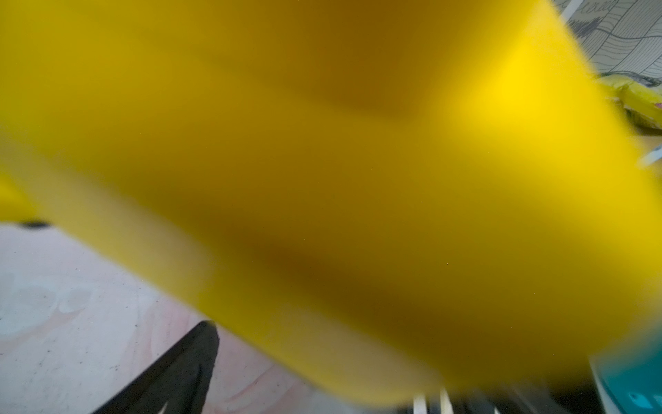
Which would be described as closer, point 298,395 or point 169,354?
point 169,354

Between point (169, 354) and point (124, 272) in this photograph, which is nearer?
point (169, 354)

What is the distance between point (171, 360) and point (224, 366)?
70 millimetres

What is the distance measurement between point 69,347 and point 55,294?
0.035 metres

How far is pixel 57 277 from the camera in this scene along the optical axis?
145mm

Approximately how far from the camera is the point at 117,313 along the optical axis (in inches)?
5.40

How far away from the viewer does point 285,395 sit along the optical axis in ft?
0.407

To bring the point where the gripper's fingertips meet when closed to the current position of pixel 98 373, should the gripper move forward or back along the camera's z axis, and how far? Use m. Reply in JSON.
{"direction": "forward", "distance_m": 0.026}

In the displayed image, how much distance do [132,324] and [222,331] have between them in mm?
52

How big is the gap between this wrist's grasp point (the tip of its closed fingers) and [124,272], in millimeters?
143

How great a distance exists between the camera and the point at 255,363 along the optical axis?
5.14 inches

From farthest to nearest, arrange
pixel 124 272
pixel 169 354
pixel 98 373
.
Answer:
pixel 124 272 → pixel 98 373 → pixel 169 354

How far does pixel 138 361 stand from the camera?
125 millimetres

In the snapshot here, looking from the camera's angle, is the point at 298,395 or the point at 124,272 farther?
the point at 124,272

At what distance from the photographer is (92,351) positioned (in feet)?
0.412

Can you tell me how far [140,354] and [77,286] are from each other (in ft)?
0.203

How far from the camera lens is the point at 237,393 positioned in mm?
122

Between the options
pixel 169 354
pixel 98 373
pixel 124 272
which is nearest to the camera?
pixel 169 354

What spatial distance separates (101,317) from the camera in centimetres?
13.5

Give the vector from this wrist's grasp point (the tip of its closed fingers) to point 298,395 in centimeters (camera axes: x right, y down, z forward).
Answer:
(-1.6, 4.7, 2.9)

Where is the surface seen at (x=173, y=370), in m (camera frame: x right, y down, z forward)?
(-0.046, 0.048, 0.070)

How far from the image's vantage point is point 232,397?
12.1cm

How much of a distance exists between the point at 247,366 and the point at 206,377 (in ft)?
0.157

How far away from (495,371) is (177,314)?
0.159 metres

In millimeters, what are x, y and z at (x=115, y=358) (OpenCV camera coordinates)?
(-114, 79, 125)

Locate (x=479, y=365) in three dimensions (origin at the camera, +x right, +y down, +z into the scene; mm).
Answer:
(46, 46, 70)
